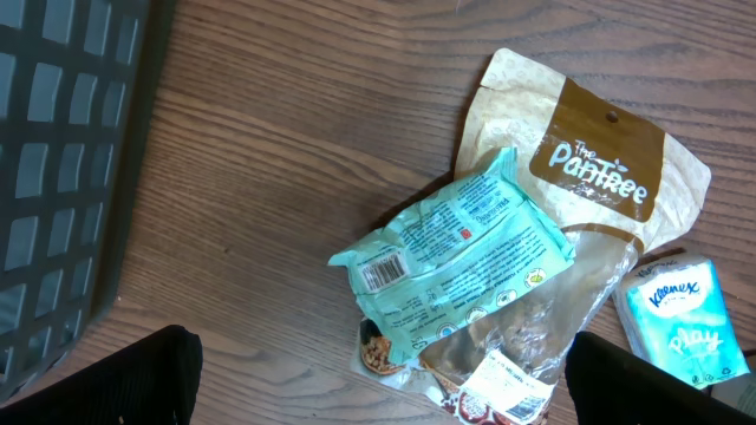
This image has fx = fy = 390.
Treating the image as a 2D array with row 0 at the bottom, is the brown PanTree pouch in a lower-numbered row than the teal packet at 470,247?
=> no
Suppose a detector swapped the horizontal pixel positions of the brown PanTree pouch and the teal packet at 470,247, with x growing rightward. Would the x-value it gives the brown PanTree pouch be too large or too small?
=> too small
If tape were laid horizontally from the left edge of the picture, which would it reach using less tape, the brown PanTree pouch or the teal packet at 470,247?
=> the teal packet
